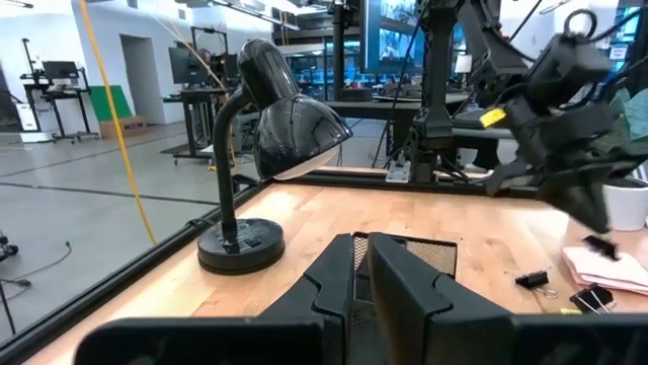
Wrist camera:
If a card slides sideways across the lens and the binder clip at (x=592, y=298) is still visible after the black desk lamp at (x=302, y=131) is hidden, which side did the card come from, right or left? Left
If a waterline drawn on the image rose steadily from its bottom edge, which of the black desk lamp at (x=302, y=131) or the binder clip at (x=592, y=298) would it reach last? The black desk lamp
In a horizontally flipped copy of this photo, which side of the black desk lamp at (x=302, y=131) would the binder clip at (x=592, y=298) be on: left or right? Left
